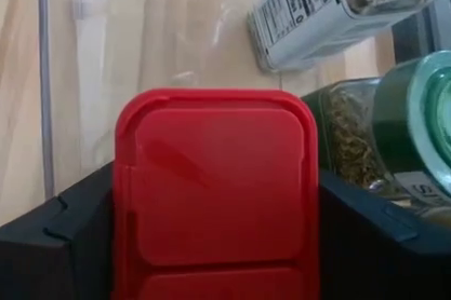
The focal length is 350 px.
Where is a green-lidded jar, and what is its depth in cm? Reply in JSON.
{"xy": [422, 136], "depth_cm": 9.8}
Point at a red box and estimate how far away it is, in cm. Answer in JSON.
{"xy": [215, 164], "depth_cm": 7.2}
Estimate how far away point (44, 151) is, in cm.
16.9
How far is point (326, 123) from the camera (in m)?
0.125
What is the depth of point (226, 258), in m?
0.070
